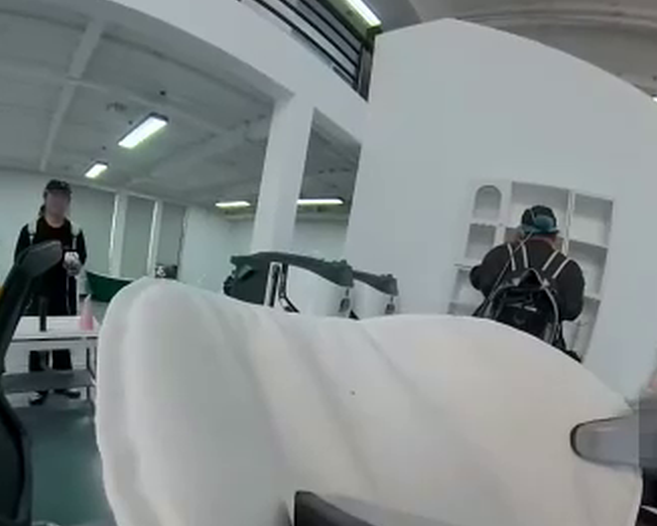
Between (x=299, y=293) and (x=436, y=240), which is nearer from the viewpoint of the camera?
(x=299, y=293)

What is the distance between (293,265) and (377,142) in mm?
1875

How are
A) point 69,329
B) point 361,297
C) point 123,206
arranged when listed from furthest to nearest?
point 123,206, point 361,297, point 69,329

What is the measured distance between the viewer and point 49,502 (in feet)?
1.982

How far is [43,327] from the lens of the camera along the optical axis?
117.2 centimetres

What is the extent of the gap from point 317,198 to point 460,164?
2818 millimetres

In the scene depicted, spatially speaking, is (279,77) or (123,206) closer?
(279,77)

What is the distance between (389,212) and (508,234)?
101.0 centimetres

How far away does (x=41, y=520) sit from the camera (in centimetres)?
50.8

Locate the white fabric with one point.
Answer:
(234,508)

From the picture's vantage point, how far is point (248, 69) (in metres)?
2.043

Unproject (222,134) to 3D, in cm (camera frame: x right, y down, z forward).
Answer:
(-124.7, -166.9, 369.3)

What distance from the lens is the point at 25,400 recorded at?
1295mm

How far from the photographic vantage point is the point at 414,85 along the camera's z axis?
2806mm

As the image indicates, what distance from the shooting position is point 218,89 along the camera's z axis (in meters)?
2.724

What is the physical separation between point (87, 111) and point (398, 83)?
3.391 m

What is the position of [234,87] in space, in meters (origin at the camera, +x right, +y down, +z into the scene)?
(-0.785, -1.667, 2.695)

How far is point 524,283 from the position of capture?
1249 millimetres
